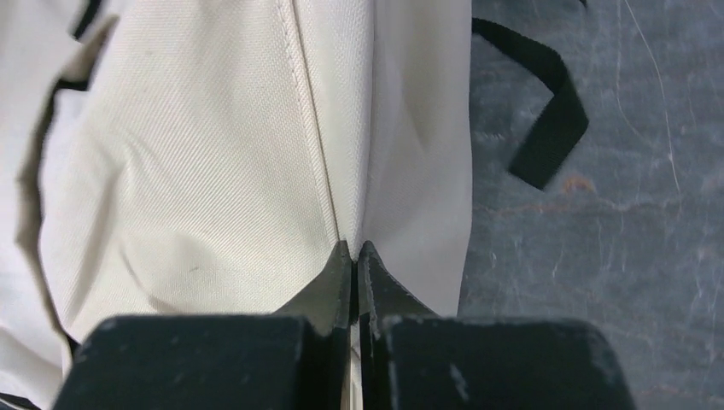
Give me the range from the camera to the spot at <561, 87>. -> 22.6 cm, roughly.
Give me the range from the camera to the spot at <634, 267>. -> 22.0 cm, roughly.
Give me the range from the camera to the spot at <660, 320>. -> 21.9 cm, roughly.
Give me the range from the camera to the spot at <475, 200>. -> 23.6 cm, roughly.
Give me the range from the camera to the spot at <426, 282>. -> 18.1 cm, roughly.
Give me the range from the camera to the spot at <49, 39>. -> 23.0 cm, roughly.
